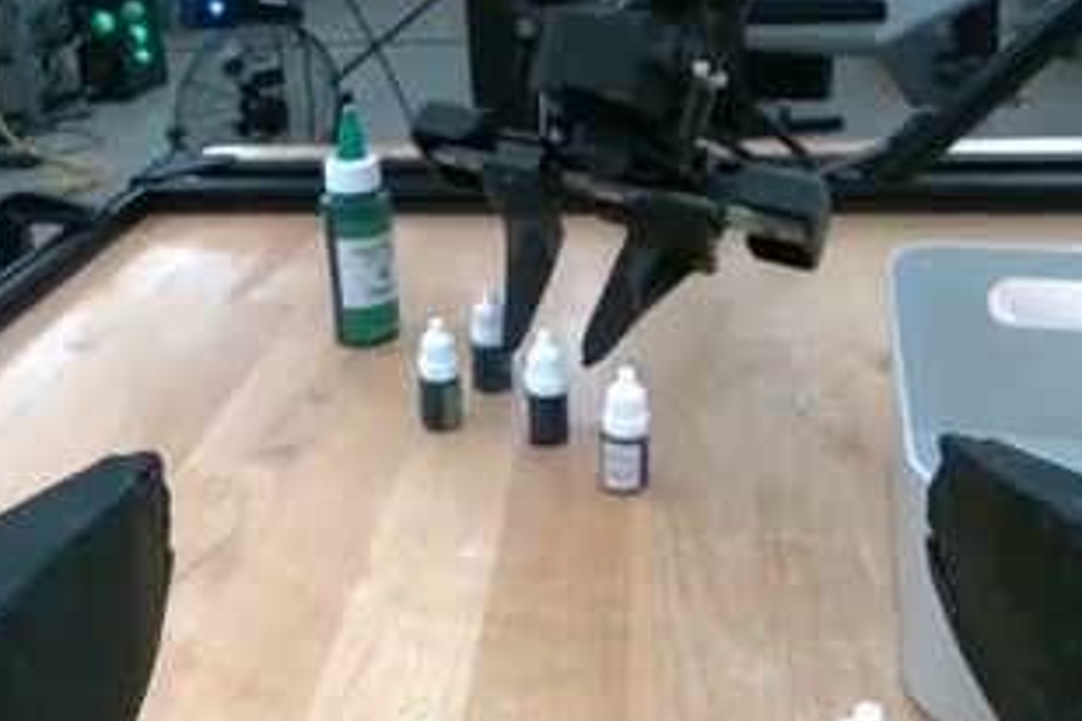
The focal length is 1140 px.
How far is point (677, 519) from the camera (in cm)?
42.3
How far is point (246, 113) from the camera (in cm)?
339.8
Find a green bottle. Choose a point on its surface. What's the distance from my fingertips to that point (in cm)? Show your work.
Where the fingertips would meet: pixel (542, 471), depth: about 11.0 cm
Green bottle: pixel (362, 225), depth: about 55.6 cm
Forward = object depth - fingertip depth = 55.6 - 11.0 = 44.6 cm
Right of the fingertips: about -4.7 cm
Down from the fingertips: about -4.3 cm
Straight-line distance = sqrt(forward^2 + right^2 + down^2) = sqrt(44.6^2 + (-4.7)^2 + (-4.3)^2) = 45.1 cm
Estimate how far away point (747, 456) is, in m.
0.459
